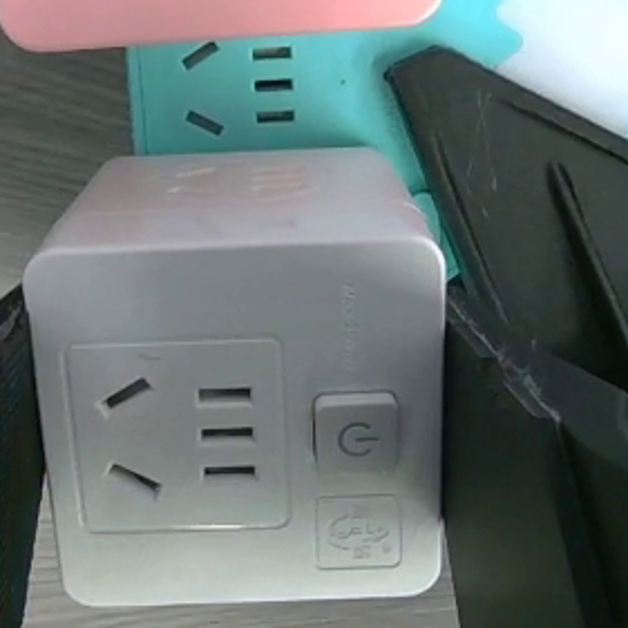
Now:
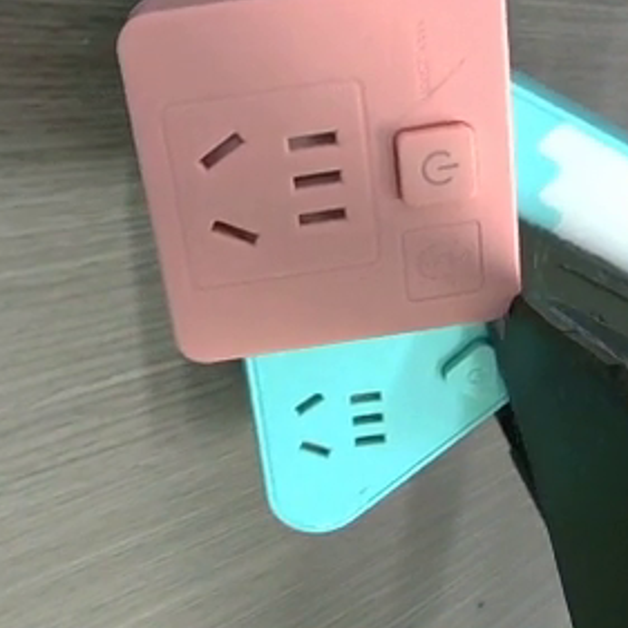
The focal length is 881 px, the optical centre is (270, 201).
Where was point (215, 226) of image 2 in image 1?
moved
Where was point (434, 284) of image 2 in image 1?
moved
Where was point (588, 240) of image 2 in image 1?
moved
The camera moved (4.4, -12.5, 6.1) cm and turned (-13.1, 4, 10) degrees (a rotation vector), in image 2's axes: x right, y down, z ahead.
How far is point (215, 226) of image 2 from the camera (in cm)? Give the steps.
Match in image 1: it moved, so can't triangulate
Depth by eye ≈ 13.5 cm
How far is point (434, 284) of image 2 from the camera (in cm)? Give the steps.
Match in image 1: it moved, so can't triangulate
Depth by eye ≈ 14.1 cm
